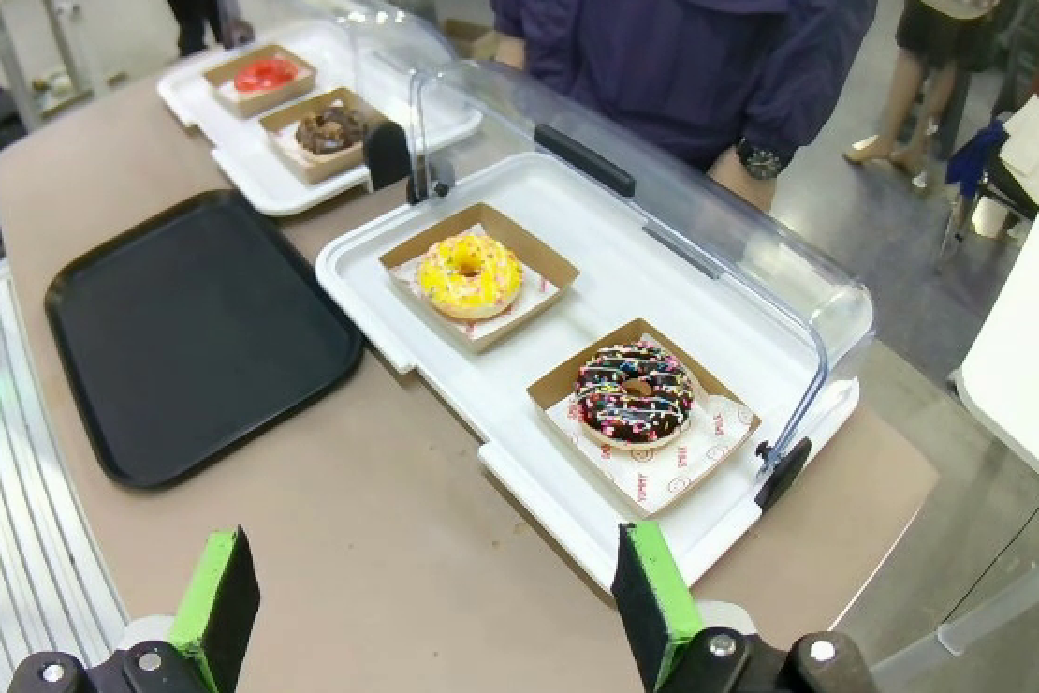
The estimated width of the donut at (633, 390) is 93 millimeters.
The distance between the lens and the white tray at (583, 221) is 702 millimeters.
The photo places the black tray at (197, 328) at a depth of 620 millimeters.
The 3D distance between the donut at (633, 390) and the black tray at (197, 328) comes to 411 millimeters.
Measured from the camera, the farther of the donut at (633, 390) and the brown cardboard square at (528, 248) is the brown cardboard square.
